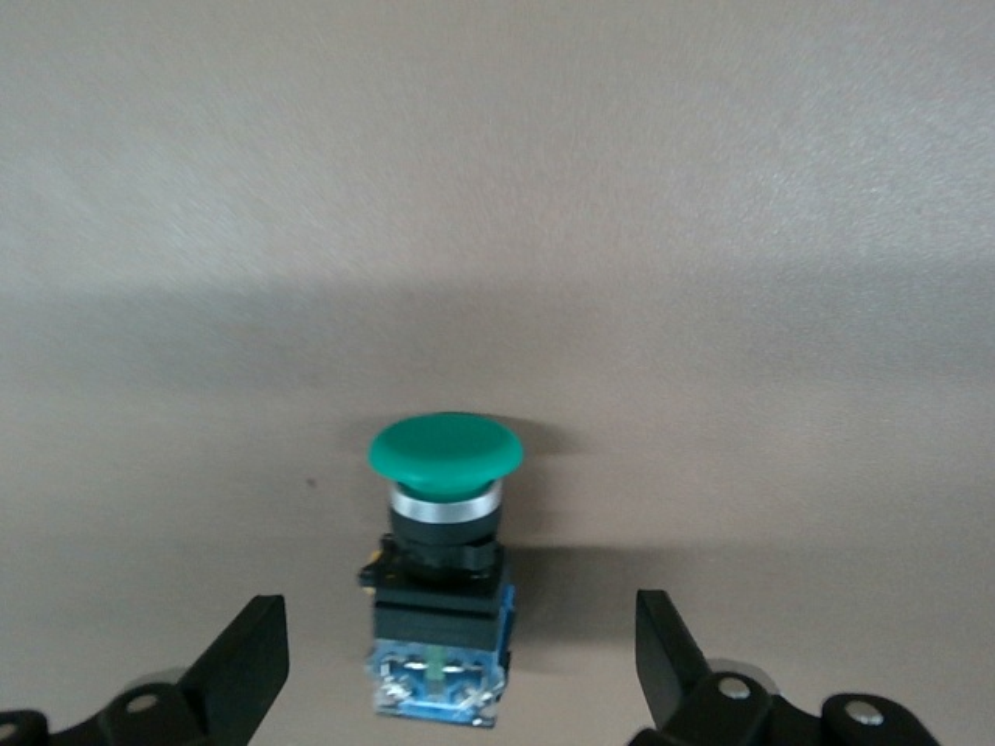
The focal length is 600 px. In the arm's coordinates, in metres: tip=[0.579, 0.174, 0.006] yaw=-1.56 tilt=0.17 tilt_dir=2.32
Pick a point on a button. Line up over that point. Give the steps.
Button: at (443, 578)
Spot straight below the gripper: (464, 607)
Gap right in the picture ≈ -0.003 m
Gap up in the picture ≈ 0.014 m
Picture right, in the arm's axes = (cos(yaw), sin(yaw)) = (cos(-1.56), sin(-1.56)) = (0.011, -1.000)
Picture up, in the arm's axes = (-sin(yaw), cos(yaw)) = (1.000, 0.011)
Move = gap right × picture right + gap up × picture up = -0.003 × (0.011, -1.000) + 0.014 × (1.000, 0.011) = (0.014, 0.003) m
Target = tip + move = (0.579, 0.174) + (0.014, 0.003) = (0.593, 0.177) m
Length of the move = √(0.014² + 0.003²) = 0.014 m
Already lined up (within 0.02 m)? 0.014 < 0.02, so yes
